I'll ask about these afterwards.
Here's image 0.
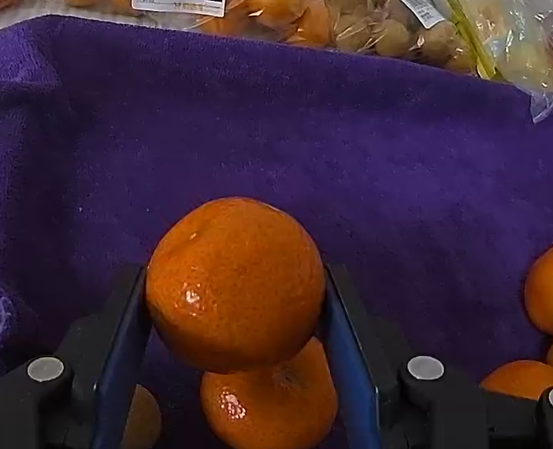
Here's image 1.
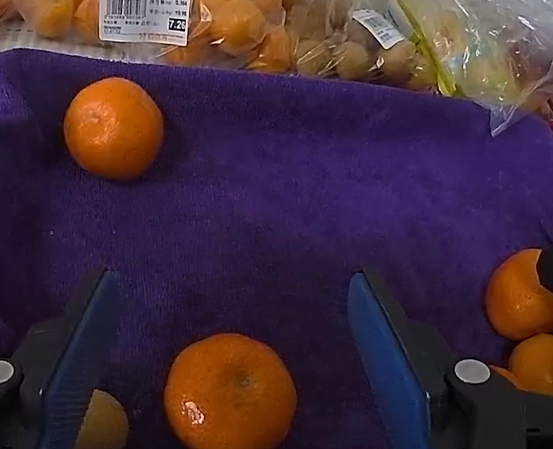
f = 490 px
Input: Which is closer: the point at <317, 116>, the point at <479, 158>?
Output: point at <317, 116>
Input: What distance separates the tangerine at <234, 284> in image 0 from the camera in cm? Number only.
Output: 10.0
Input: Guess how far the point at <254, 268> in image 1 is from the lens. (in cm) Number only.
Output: 20.2
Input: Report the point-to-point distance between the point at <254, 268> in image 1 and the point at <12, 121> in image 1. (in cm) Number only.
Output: 11.4
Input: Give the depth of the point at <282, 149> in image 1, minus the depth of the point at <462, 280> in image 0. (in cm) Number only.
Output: 4.1
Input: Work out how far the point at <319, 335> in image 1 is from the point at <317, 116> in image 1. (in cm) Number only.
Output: 11.9
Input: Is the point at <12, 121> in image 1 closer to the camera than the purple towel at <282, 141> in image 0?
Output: yep
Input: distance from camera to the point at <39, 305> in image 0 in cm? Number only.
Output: 12.6
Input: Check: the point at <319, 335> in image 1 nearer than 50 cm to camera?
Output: yep
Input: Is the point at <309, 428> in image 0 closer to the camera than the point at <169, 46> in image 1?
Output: yep
